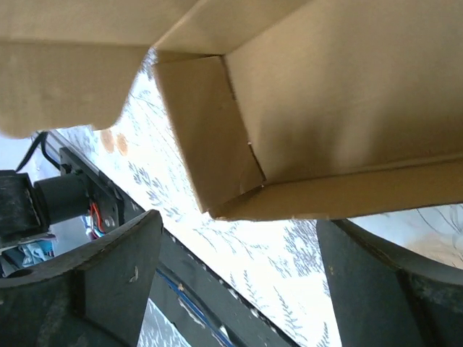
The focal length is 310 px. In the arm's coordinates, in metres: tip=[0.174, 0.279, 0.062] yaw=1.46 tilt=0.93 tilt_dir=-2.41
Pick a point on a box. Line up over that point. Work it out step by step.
Box: pixel (356, 108)
Spot straight below the gripper: (270, 202)
Gap right in the picture ≈ 0.027 m
Gap up in the picture ≈ 0.048 m
Picture right, in the arm's axes = (cos(yaw), sin(yaw)) = (cos(1.46), sin(1.46)) = (0.111, 0.994)
Picture up, in the arm's axes = (-sin(yaw), cos(yaw)) = (-0.994, 0.111)
Move = gap right × picture right + gap up × picture up = 0.027 × (0.111, 0.994) + 0.048 × (-0.994, 0.111) = (-0.045, 0.032) m
New position = tip + move = (0.174, 0.279) + (-0.045, 0.032) = (0.129, 0.311) m
Length of the move = √((-0.045)² + 0.032²) = 0.055 m
Lined up to begin with (within 0.02 m)? 0.055 ≥ 0.02, so no
